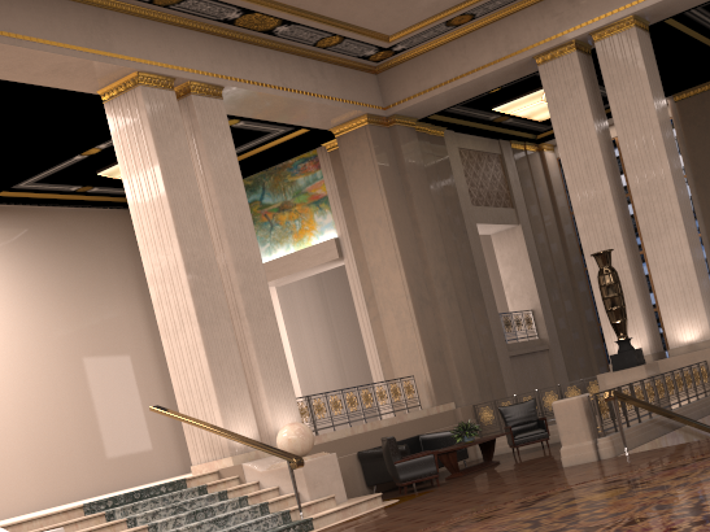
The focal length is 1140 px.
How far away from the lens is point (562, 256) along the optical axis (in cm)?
2632

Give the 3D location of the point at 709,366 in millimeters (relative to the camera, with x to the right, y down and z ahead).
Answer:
(5534, 1566, 17732)

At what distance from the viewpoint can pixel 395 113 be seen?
21.0 m

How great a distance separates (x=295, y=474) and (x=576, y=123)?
818 centimetres

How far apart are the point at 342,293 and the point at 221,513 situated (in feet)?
51.0

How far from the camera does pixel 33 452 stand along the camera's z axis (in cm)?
1948

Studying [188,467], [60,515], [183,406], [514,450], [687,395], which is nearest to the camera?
[60,515]

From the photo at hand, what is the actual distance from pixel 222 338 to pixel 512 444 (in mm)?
5424

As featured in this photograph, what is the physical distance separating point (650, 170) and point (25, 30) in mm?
9794

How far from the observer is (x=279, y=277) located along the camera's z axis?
881 inches

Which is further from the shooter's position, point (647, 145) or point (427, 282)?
point (427, 282)

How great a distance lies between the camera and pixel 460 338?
2090 cm

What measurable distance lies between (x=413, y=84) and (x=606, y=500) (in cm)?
1243

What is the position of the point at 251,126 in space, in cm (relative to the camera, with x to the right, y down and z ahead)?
(-177, -235, 2011)

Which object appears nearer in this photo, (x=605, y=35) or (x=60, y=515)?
(x=60, y=515)

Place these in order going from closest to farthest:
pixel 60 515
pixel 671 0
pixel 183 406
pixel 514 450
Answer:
1. pixel 60 515
2. pixel 183 406
3. pixel 671 0
4. pixel 514 450

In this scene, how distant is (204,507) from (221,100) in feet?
21.2

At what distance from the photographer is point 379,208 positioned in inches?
805

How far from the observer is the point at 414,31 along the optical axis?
1970 centimetres

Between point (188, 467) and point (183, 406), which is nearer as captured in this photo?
point (183, 406)

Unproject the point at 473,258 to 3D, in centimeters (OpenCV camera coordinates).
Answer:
(231, -12, 2255)

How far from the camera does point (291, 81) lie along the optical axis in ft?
61.2

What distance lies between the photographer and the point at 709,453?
11.1 m
